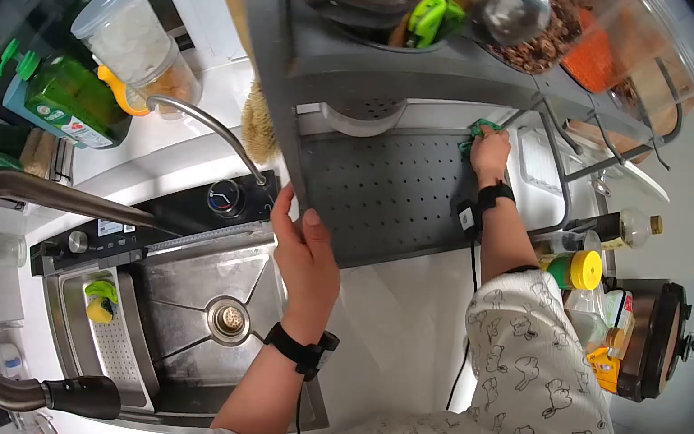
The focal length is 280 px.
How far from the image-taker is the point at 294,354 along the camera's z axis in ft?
0.847

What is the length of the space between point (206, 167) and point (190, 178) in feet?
0.117

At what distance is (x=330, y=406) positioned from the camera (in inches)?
15.31

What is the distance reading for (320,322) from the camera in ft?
0.894

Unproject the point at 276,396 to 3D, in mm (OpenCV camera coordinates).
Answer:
(-74, 189, 241)

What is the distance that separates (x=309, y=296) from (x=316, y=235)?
60mm

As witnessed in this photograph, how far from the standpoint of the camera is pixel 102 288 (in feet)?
1.539

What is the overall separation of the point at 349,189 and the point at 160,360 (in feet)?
2.163

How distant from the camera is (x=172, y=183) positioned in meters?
0.418

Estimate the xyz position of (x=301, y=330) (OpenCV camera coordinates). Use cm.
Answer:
(-4.6, 11.4, 26.1)

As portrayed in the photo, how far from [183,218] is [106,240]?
849mm

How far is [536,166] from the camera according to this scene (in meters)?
0.521

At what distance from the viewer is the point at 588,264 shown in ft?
0.837

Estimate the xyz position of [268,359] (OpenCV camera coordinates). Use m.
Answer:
(-0.082, 0.148, 0.253)

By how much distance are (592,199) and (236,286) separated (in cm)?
96.7

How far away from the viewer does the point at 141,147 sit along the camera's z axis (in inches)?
13.37

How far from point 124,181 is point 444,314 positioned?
0.647m

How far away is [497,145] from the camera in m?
0.394
